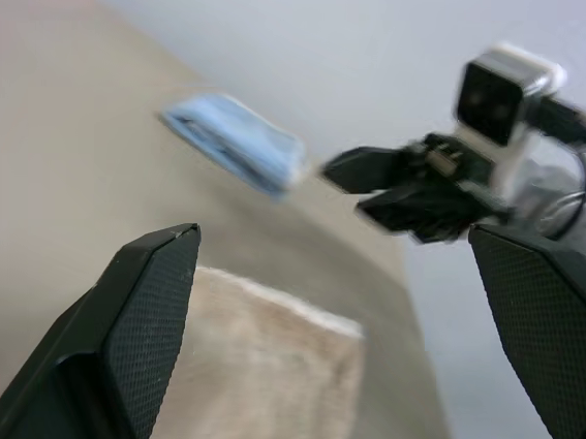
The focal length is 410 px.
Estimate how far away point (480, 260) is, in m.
0.099
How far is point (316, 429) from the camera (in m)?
0.231
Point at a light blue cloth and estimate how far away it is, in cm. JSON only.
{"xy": [254, 150], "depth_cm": 47.9}
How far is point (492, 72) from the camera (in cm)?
22.9
